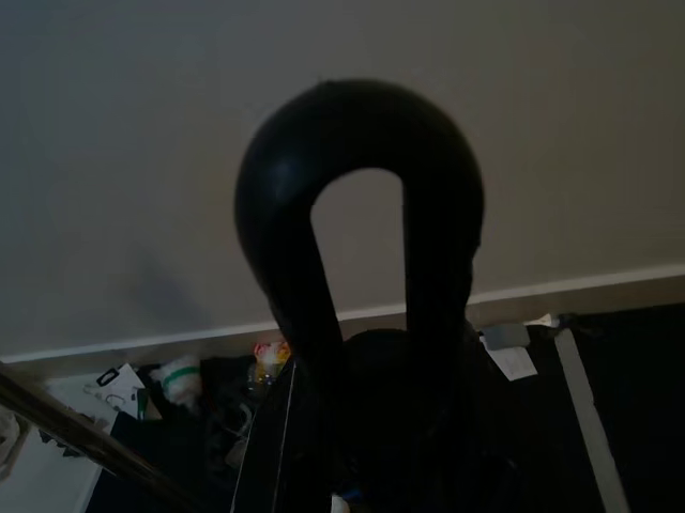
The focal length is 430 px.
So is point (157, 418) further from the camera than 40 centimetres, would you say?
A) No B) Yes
B)
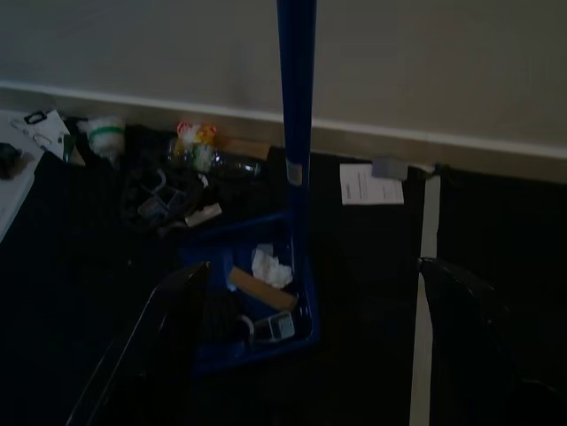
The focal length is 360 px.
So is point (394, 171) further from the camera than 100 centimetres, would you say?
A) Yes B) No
B)
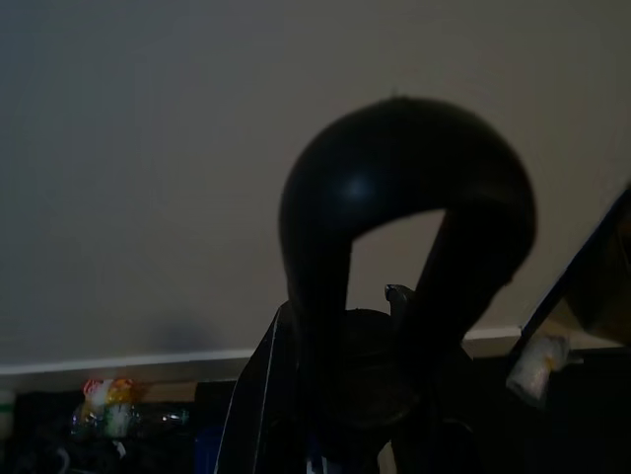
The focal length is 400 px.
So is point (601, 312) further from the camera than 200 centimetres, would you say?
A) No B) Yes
A)
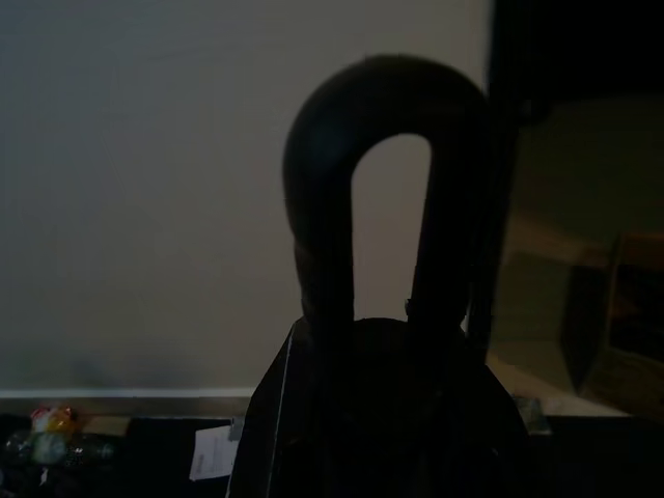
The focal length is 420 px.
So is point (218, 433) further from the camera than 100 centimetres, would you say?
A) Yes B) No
B)
